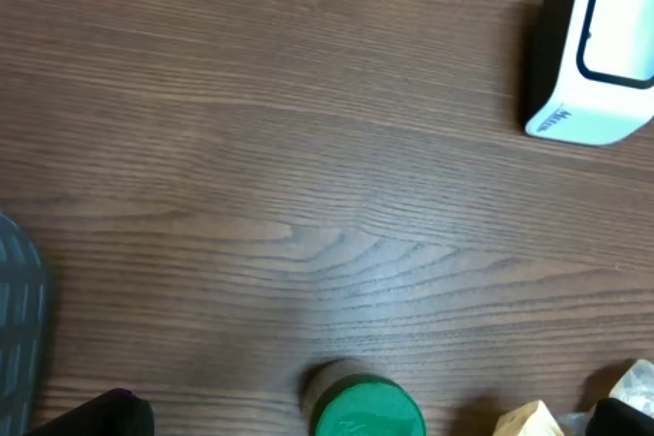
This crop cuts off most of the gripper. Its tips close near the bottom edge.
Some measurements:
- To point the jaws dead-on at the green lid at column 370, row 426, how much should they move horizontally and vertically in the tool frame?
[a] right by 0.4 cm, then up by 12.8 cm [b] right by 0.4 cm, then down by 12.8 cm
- [b] right by 0.4 cm, then down by 12.8 cm
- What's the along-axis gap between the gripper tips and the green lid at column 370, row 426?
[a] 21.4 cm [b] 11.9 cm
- [b] 11.9 cm
